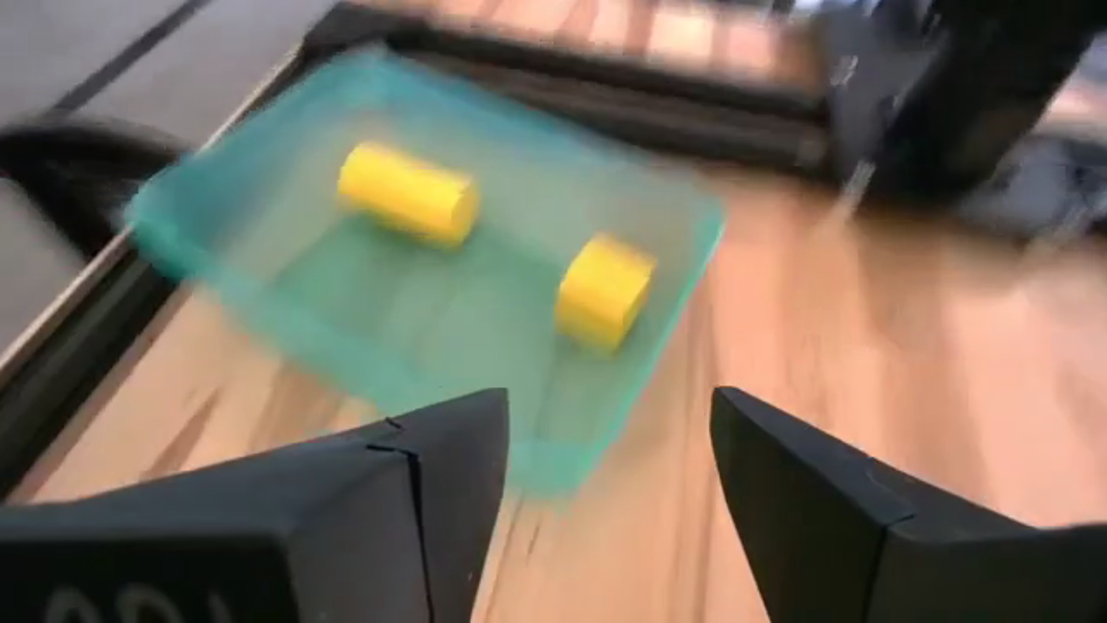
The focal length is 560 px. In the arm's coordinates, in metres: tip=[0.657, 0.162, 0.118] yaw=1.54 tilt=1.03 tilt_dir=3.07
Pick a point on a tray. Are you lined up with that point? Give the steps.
Tray: at (433, 329)
Where the gripper would land, going straight down: (568, 566)
Gap right in the picture ≈ -0.058 m
Gap up in the picture ≈ 0.092 m
Picture right, in the arm's axes = (cos(yaw), sin(yaw)) = (cos(1.54), sin(1.54)) = (0.031, 1.000)
Picture up, in the arm's axes = (-sin(yaw), cos(yaw)) = (-1.000, 0.031)
Move = gap right × picture right + gap up × picture up = -0.058 × (0.031, 1.000) + 0.092 × (-1.000, 0.031) = (-0.094, -0.055) m
New position = tip + move = (0.657, 0.162) + (-0.094, -0.055) = (0.563, 0.107) m
Distance to move = √((-0.094)² + (-0.055)²) = 0.109 m
Lined up (within 0.02 m)? 0.109 ≥ 0.02, so no
